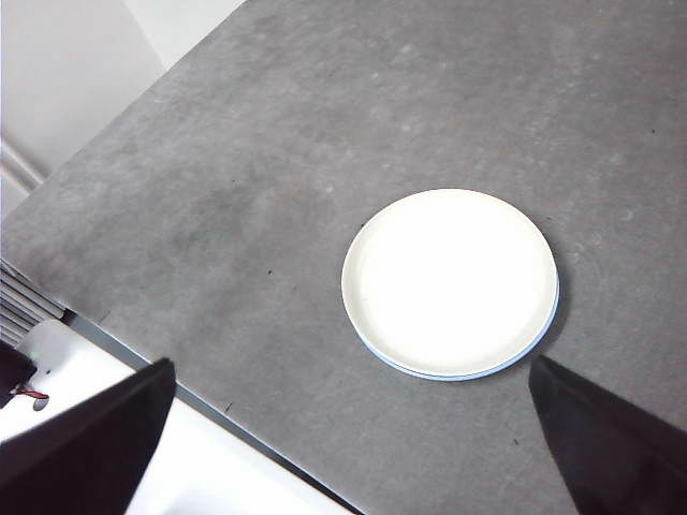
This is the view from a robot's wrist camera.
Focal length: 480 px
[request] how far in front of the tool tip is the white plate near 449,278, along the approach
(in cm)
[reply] 34.5 cm
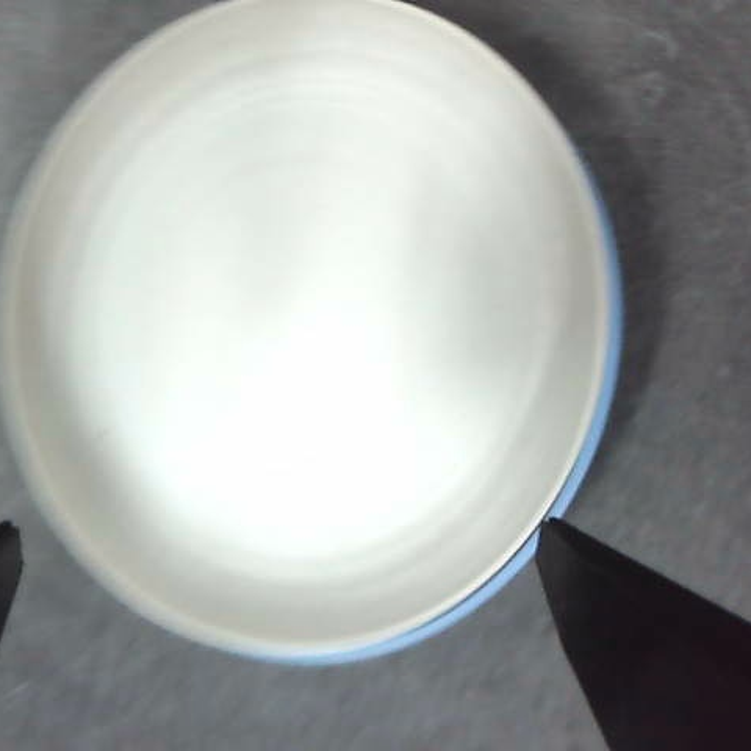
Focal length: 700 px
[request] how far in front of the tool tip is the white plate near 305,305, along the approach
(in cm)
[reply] 13.6 cm
